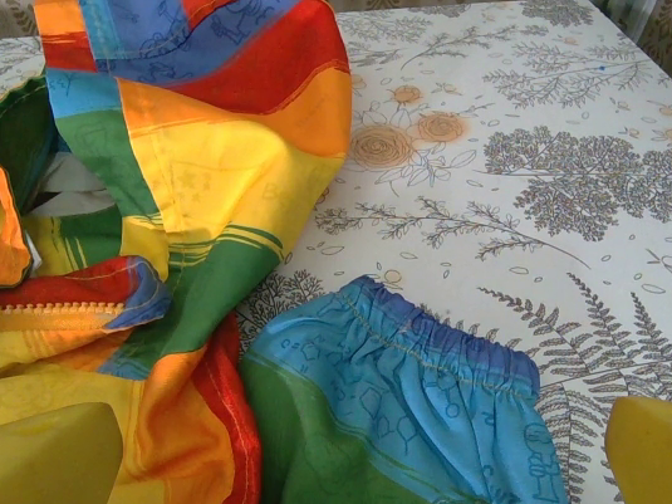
[INFO] estimated depth of the blue elastic sleeve cuff @ (436,358) (mm): 185
[INFO] estimated depth of the hood @ (204,88) (mm): 276
[INFO] estimated depth of the surface at (123,329) (mm): 187
